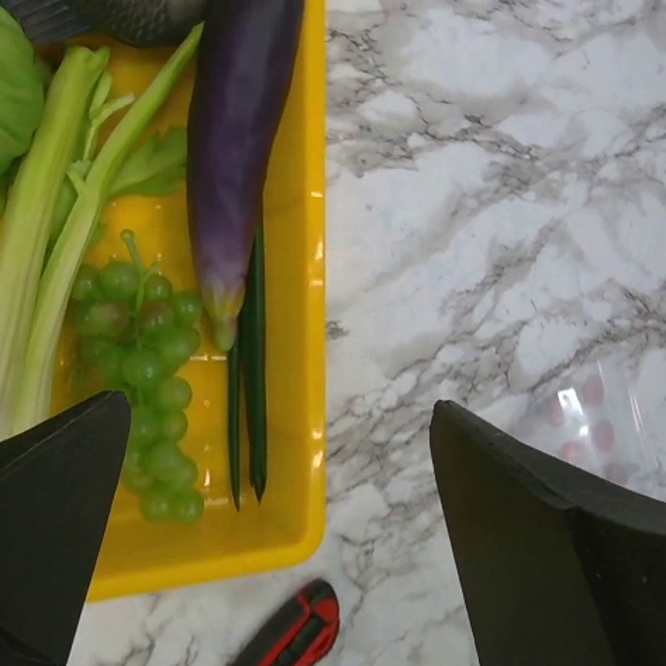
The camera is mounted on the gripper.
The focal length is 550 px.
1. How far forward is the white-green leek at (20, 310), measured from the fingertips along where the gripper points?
0.078 metres in the pointing direction.
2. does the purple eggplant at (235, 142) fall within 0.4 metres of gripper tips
Yes
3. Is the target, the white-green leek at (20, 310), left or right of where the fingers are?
Left, I think.
